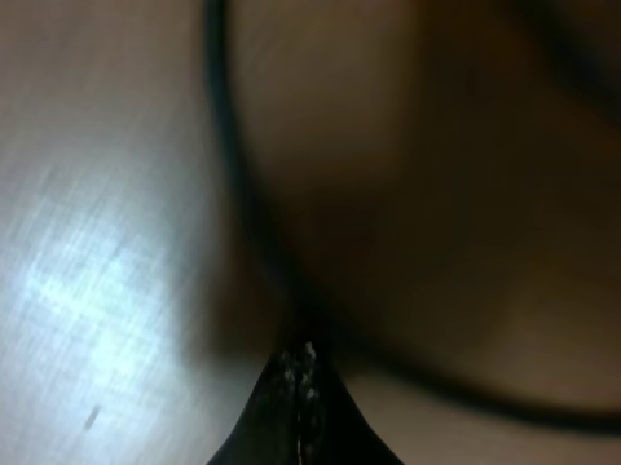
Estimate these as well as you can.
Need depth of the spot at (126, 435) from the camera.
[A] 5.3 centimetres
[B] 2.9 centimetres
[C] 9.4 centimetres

C

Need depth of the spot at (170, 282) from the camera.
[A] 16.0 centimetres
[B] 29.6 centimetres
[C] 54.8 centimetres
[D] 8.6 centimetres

D

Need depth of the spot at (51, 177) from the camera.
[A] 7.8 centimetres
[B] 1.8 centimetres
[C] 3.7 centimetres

A

